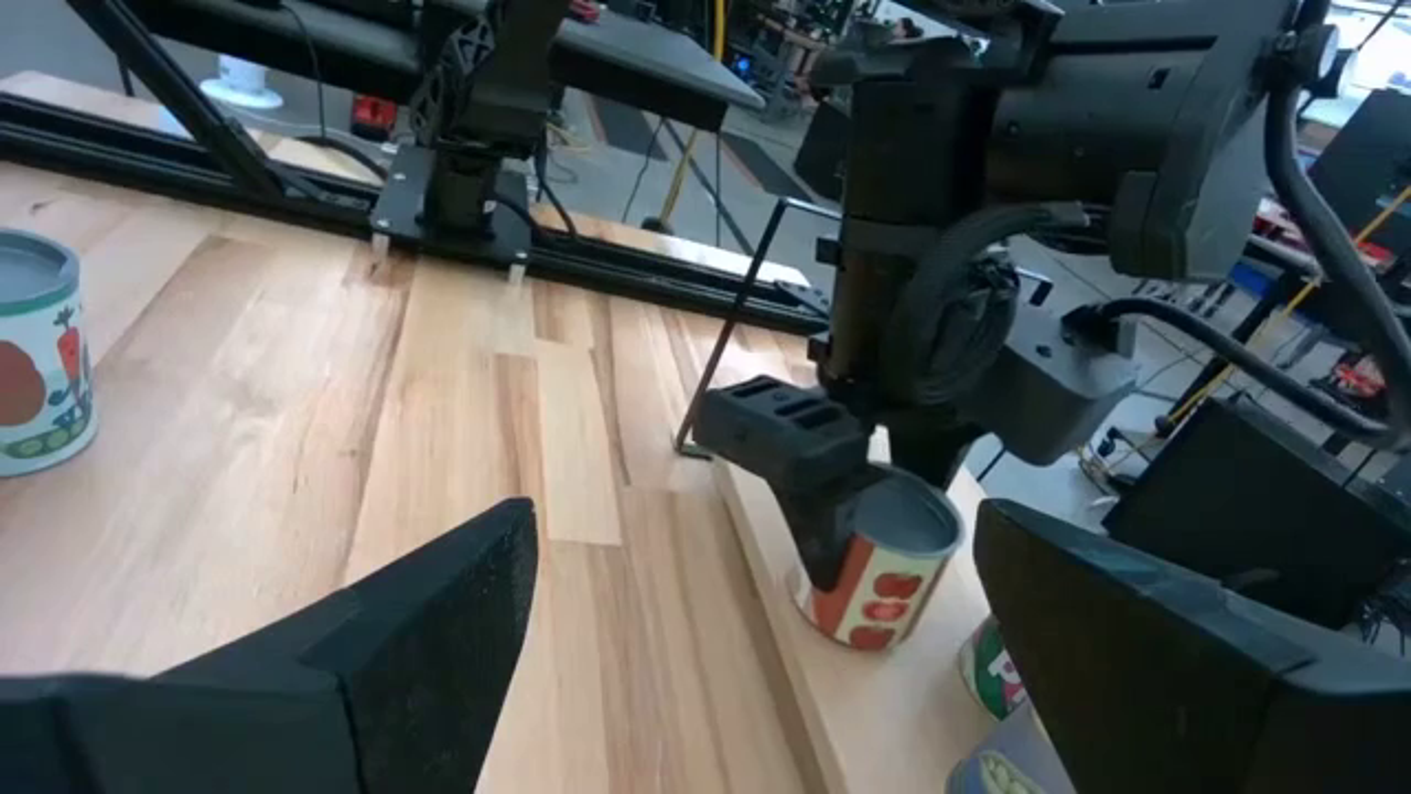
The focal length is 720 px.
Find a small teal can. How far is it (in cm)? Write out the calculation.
Location: (47, 371)
Edge pixels: (48, 241), (48, 466)
Apparent span = 466 − 241 = 225 px
Real span ≈ 9.8 cm
Distance = focal length × real span / apparent span = 720 × 9.8 / 225 = 31.4 cm
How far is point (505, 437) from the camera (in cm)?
43.6
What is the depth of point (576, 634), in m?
0.338
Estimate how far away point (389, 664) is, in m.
0.065
